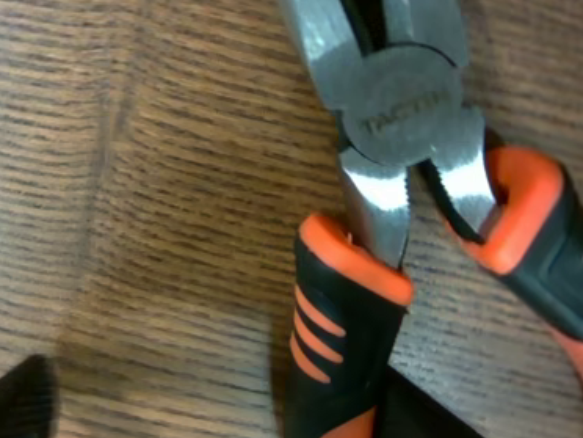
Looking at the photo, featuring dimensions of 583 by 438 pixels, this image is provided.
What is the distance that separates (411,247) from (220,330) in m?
0.04

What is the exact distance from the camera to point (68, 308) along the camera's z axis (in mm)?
90

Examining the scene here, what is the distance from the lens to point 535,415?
110 millimetres

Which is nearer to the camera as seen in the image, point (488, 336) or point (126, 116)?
point (126, 116)

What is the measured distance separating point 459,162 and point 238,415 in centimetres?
6.4

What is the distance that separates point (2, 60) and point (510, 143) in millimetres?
84

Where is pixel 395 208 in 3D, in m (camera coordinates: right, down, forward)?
(0.014, -0.002, 0.076)

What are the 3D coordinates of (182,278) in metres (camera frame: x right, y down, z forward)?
(-0.020, 0.011, 0.091)

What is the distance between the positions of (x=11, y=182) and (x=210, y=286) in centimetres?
4.0

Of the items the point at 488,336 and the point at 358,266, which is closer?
the point at 358,266

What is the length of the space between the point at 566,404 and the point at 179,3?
0.10 meters

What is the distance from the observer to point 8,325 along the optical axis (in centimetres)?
9.0

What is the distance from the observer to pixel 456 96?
2.86 inches

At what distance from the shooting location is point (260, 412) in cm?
10.3

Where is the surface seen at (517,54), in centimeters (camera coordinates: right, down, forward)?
(3.5, -2.6, 8.5)

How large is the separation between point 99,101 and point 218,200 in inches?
1.01

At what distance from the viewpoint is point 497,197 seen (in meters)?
0.08

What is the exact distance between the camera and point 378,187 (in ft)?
0.25

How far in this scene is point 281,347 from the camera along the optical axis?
3.87 inches

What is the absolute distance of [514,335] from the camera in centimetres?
10.3

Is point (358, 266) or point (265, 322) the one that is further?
point (265, 322)
